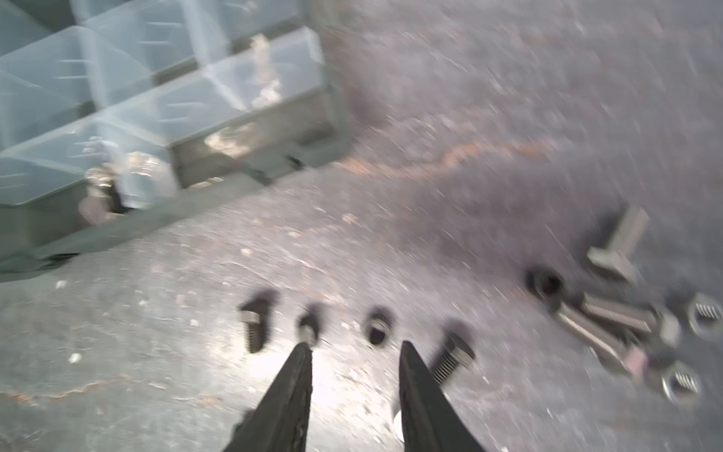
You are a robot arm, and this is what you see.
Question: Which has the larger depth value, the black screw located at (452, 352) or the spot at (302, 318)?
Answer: The spot at (302, 318).

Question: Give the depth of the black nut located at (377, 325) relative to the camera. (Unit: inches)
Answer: 7.3 in.

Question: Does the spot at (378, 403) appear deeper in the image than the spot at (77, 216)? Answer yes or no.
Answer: No.

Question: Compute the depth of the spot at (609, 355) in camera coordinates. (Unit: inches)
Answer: 6.7 in.

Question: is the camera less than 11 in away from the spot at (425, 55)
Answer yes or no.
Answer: Yes.

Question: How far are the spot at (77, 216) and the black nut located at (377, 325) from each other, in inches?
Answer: 10.7 in.

